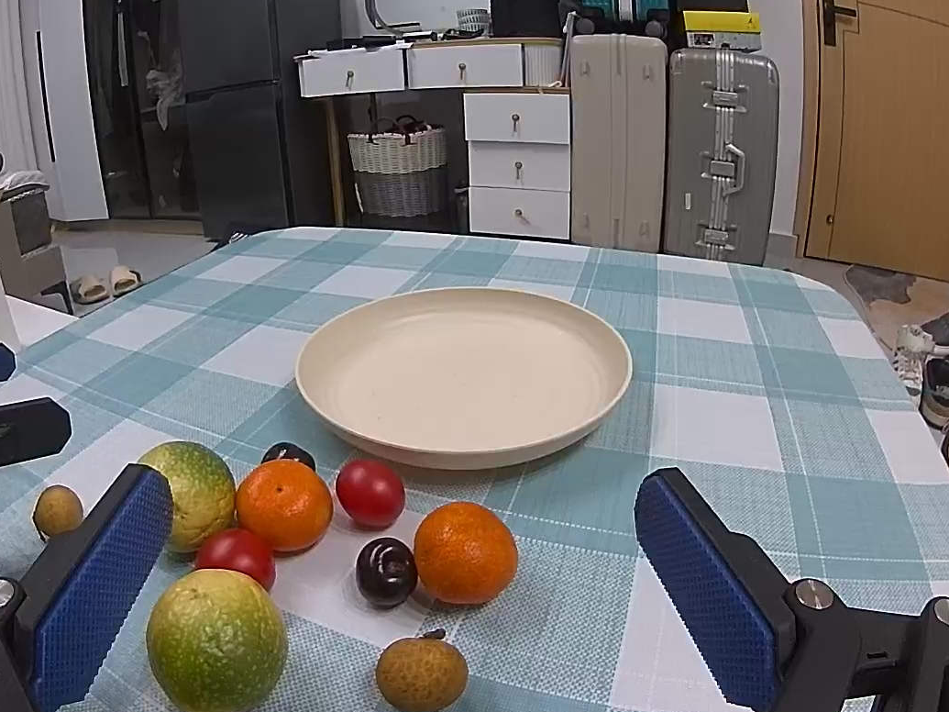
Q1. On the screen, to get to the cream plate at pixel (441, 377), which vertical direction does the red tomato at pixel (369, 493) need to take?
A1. up

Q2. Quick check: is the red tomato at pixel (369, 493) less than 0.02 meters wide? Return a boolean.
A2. false

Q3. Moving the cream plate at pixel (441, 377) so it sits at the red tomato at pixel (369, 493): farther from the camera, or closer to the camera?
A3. closer

